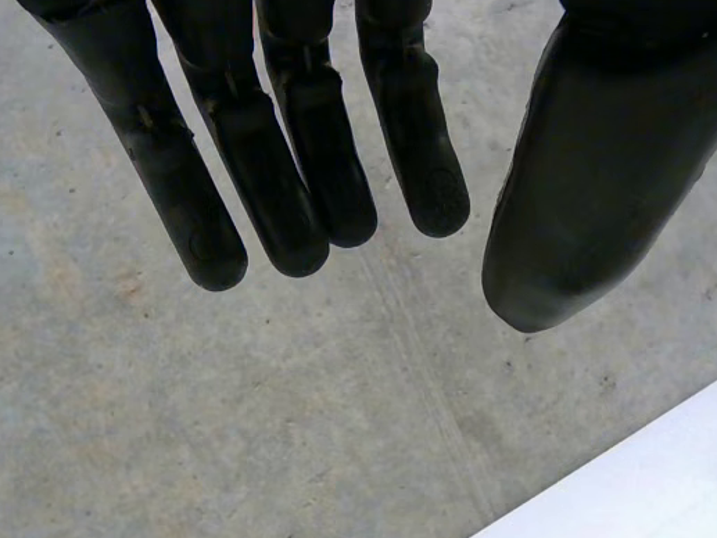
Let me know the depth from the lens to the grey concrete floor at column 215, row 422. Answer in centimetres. From the viewpoint of this photo, the grey concrete floor at column 215, row 422 is 56.4 cm away.
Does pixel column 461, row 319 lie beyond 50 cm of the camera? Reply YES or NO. YES
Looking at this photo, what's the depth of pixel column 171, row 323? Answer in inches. From where the picture was taken, pixel column 171, row 323 is about 22.4 in away.
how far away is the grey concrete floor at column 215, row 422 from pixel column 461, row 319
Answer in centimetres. In the real scene, pixel column 461, row 319 and the grey concrete floor at column 215, row 422 are separated by 29.5 cm, point to point.
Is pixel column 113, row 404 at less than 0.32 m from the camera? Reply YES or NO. NO
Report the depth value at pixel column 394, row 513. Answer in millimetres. In this image, the depth of pixel column 394, row 513 is roughly 588 mm.
